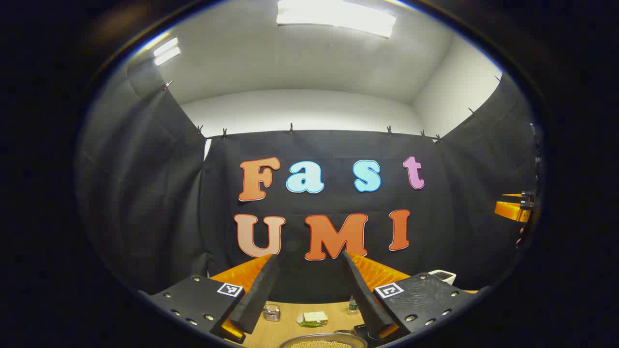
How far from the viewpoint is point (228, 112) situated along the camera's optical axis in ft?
6.331

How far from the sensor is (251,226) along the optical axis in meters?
0.795

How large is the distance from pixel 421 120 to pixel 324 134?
239.7cm

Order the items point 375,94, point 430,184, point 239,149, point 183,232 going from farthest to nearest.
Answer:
point 375,94 > point 239,149 > point 430,184 > point 183,232

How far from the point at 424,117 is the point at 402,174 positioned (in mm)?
2287

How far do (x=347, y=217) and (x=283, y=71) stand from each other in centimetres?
266.2

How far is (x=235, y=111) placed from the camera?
76.61 inches

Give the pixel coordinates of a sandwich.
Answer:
(313, 318)

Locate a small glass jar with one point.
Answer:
(271,312)

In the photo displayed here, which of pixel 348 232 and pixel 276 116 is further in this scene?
pixel 276 116

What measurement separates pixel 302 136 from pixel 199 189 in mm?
828

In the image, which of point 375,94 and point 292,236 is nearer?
point 292,236

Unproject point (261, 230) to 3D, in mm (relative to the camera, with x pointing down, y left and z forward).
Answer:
(341, 266, 793)

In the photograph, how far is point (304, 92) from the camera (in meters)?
2.384

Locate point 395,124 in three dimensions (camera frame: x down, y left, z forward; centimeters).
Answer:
(-99.6, -142.7, 215.0)

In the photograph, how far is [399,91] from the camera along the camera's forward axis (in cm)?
226.5

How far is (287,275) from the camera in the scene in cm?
70.0

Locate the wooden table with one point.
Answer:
(290, 321)

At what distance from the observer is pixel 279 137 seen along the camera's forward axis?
1.078 meters

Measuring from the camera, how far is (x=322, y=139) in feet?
3.539
